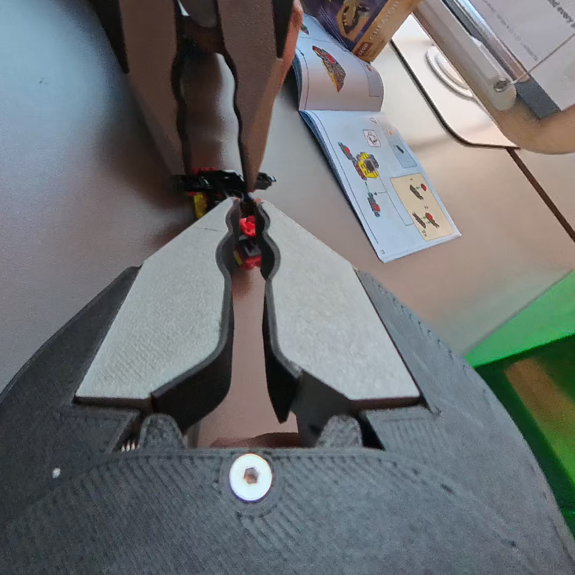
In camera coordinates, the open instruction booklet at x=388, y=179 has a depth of 28.4 cm.
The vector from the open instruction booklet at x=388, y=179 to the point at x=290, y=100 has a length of 10.1 cm.
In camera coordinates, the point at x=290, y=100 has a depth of 26.4 cm.
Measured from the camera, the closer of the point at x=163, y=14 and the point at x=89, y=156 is the point at x=163, y=14.
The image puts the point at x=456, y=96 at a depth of 41.5 cm.
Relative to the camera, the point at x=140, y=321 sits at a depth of 7.8 cm.
